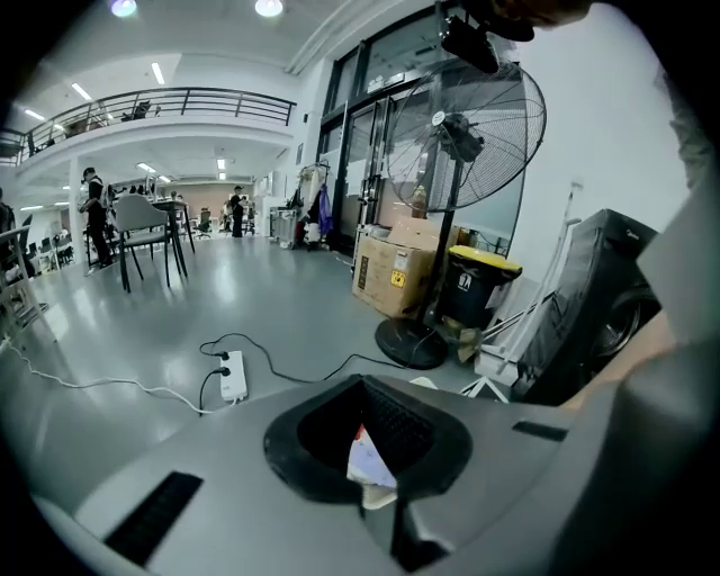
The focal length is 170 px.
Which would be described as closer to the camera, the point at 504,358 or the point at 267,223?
the point at 504,358

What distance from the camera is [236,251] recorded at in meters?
2.353

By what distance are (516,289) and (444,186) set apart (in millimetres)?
1225

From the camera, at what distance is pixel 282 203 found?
3600mm

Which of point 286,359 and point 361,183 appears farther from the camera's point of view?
point 361,183

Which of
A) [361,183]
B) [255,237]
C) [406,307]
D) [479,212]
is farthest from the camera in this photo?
[255,237]

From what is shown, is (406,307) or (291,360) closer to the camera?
(291,360)

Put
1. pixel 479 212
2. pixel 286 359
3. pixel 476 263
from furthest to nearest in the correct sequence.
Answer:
1. pixel 479 212
2. pixel 476 263
3. pixel 286 359

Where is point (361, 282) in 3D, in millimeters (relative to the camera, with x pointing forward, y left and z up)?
(1307, -28, 66)

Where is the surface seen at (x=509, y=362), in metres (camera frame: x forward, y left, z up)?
(0.699, -0.812, -0.384)

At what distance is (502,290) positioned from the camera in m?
0.886

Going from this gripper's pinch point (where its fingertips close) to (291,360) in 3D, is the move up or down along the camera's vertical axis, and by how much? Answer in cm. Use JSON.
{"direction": "down", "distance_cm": 25.1}

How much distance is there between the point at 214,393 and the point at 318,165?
10.253 ft

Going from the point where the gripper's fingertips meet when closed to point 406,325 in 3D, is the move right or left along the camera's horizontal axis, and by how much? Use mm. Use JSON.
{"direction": "right", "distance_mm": 278}

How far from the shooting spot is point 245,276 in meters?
1.477

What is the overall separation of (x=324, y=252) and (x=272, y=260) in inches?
39.27

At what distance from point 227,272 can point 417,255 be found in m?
1.780

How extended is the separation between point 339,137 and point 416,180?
218.7 cm

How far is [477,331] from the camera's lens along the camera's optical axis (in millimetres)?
834

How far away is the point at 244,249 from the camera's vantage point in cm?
252.1

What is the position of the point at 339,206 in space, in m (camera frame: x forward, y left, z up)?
(2.784, 0.330, 1.490)

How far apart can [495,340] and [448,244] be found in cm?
77.4

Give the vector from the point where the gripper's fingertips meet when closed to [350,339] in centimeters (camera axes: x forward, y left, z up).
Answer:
(78.1, 4.9, -20.2)

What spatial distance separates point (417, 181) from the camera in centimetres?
163.9

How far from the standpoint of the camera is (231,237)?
3.575 m

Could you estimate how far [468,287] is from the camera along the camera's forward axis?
943mm

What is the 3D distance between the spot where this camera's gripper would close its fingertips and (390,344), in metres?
0.772
